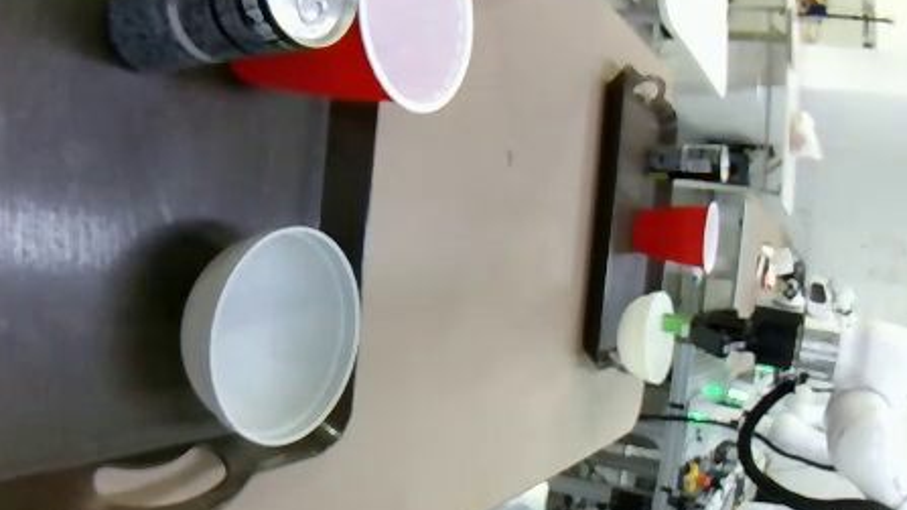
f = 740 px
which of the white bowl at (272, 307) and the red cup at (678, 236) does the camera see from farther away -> The red cup
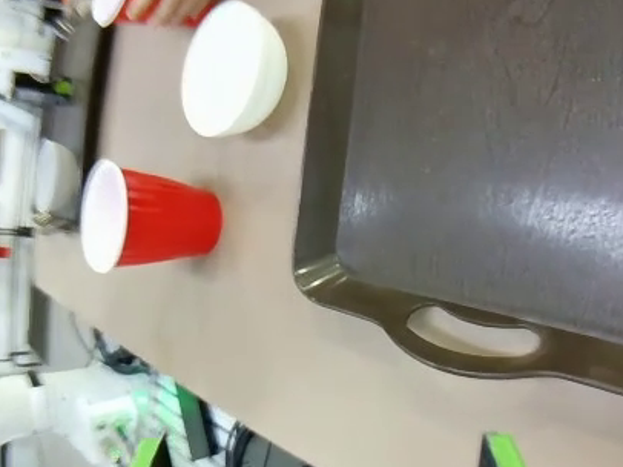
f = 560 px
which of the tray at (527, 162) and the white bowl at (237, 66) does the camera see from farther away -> The white bowl
